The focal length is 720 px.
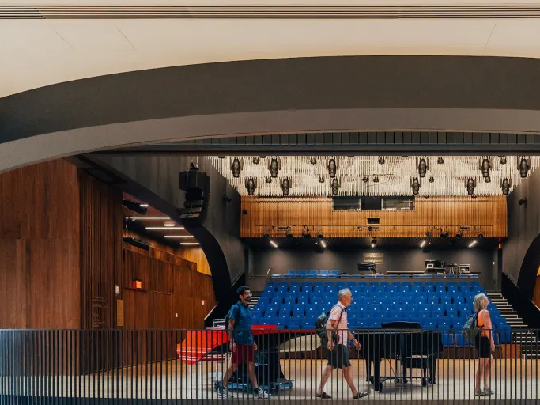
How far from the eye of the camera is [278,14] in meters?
6.92

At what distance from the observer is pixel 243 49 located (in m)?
7.90

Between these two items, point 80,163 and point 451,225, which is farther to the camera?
point 451,225

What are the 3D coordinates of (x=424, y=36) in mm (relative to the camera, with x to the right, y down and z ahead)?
(1577, -1697, 7338)

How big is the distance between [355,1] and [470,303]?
38.3 feet

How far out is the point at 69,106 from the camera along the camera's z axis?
8740 millimetres

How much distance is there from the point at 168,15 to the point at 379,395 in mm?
4853

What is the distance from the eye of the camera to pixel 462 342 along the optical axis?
42.1 feet

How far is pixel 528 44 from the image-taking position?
7.40 m

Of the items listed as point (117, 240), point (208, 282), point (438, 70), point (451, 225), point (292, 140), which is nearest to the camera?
point (438, 70)

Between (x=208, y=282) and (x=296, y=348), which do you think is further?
(x=208, y=282)

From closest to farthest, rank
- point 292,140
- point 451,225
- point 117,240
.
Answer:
1. point 292,140
2. point 117,240
3. point 451,225

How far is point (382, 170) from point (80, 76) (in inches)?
489

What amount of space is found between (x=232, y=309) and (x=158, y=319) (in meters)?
11.0

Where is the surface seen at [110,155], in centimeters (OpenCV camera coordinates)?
(-256, -76, 1211)

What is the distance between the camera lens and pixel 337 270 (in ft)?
74.3

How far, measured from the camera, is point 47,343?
9.15 metres

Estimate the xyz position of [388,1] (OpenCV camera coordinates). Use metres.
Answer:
(1.08, -1.83, 6.56)

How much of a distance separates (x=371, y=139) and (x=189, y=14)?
15.1 feet

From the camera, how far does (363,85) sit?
7.88m

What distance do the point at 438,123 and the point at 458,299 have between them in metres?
9.72

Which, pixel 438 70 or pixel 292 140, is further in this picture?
pixel 292 140

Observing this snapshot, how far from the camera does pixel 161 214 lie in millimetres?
18418
